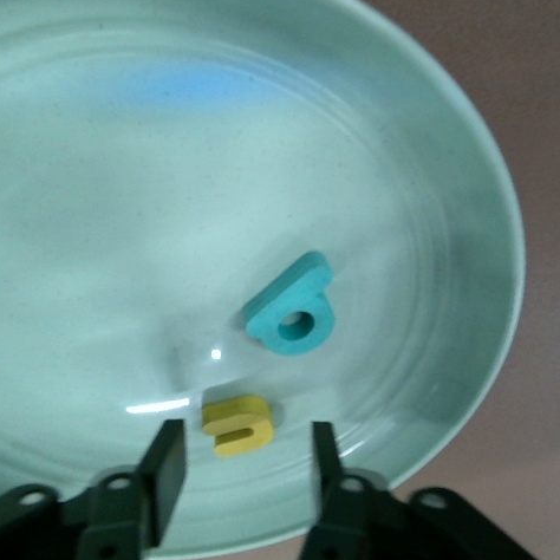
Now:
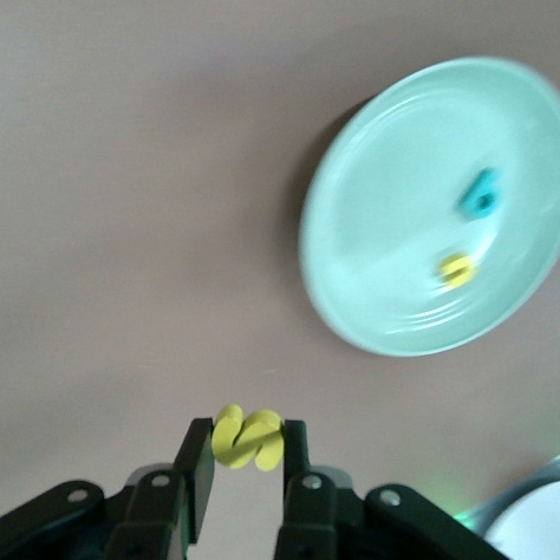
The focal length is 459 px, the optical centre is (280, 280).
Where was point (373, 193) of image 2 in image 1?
[14, 260]
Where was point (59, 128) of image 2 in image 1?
out of view
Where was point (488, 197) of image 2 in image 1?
[313, 315]
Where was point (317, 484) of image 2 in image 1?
on the gripper
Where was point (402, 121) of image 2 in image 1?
[62, 100]
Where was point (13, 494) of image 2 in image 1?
out of view
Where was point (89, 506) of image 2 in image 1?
on the gripper
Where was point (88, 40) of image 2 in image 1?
out of view
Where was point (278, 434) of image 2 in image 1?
on the gripper
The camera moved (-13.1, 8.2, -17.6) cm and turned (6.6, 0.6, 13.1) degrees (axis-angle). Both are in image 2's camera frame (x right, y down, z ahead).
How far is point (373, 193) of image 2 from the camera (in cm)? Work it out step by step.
Same point in image 1: (14, 260)
Lens distortion: small
Without the rotation = (14, 260) rotated by (-6.6, -0.6, -13.1) degrees = (14, 375)
Parallax in x = 14 - 373 = -359 px
Pixels from centre = 14 - 280 = -266 px
Depth = (focal length * move right - pixels from centre * move ahead) / parallax = (459 * (-13.1) - (-266) * (-17.6)) / (-359) = (-6012.9 - 4681.6) / (-359) = -10694.5 / (-359) = 29.8 cm
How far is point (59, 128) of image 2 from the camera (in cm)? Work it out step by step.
Same point in image 1: out of view, so can't triangulate
Depth by eye ≈ 23.9 cm
